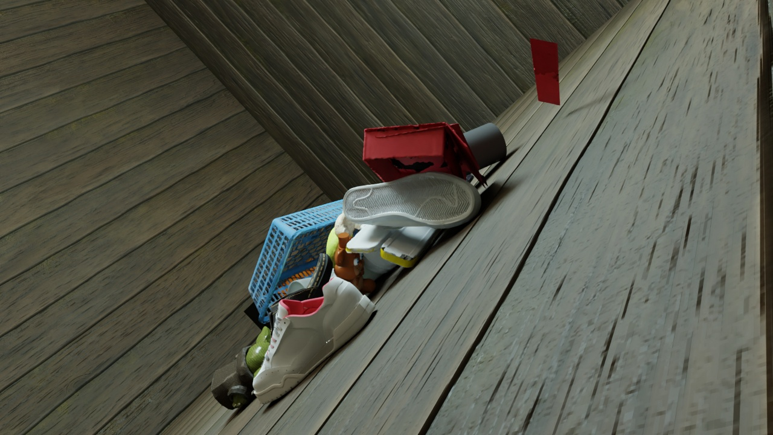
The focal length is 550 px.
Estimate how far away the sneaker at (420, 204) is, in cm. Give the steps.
Edges: (343, 200), (481, 200)
Actual span across the view ≈ 22.5 cm
Span in pixels = 481 − 343 = 138 px
Distance = focal length × actual span / span in pixels = 550 × 22.5 / 138 = 89.7 cm
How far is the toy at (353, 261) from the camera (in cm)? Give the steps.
Edges: (338, 233), (370, 293)
Actual span across the view ≈ 11.9 cm
Span in pixels = √((370 − 338)² + (293 − 233)²) = 68 px
Distance = focal length × actual span / span in pixels = 550 × 11.9 / 68 = 96.2 cm
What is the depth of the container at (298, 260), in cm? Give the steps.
Edges: (313, 206), (263, 323)
Actual span across the view ≈ 29.8 cm
Span in pixels = √((313 − 263)² + (323 − 206)²) = 127 px
Distance = focal length × actual span / span in pixels = 550 × 29.8 / 127 = 129.1 cm
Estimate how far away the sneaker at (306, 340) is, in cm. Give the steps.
Edges: (253, 393), (366, 296)
Actual span across the view ≈ 22.2 cm
Span in pixels = √((366 − 253)² + (393 − 296)²) = 149 px
Distance = focal length × actual span / span in pixels = 550 × 22.2 / 149 = 81.9 cm
